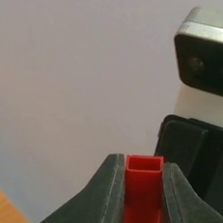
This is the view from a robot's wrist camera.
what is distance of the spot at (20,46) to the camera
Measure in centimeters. Around 75.2cm.
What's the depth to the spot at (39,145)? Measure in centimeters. About 74.0cm.
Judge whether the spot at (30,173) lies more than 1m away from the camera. no
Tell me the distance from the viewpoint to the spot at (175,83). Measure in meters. Roughly 0.675m.
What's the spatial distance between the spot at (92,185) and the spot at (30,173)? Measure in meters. Around 0.649m.
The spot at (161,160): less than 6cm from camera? no
